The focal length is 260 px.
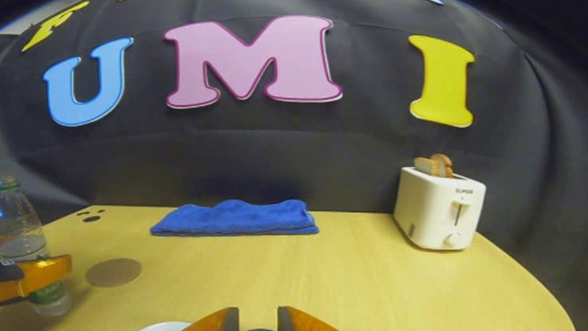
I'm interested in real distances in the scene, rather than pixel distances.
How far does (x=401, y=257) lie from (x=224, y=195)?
45.2 centimetres

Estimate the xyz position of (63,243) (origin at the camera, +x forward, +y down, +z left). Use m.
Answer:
(0.393, 0.175, 0.544)

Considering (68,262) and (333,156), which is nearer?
(68,262)

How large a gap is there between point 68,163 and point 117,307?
65.9 centimetres

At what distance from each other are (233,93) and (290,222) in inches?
13.84

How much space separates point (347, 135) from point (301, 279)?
1.242 ft

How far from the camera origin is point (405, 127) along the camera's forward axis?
57.0 cm

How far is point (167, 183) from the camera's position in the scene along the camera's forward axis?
62.4cm

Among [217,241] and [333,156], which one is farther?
[333,156]

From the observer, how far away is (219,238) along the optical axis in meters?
0.486

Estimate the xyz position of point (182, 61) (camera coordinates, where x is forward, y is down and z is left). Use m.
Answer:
(0.539, -0.304, 0.253)

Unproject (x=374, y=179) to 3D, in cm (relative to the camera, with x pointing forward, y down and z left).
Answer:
(61.6, 3.1, -20.0)

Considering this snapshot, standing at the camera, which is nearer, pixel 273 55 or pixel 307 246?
pixel 307 246

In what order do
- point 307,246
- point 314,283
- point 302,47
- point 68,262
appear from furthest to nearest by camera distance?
point 302,47, point 307,246, point 314,283, point 68,262

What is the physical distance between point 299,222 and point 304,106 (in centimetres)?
29.3

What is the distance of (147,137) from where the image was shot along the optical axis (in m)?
0.582

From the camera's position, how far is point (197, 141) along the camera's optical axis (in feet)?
1.936

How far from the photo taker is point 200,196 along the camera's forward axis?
2.086 feet

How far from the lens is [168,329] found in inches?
6.43

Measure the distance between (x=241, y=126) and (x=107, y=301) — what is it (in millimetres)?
484

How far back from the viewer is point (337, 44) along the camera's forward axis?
1.767 ft

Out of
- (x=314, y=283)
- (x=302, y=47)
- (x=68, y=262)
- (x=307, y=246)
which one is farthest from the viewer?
(x=302, y=47)

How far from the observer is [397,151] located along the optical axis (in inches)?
23.19
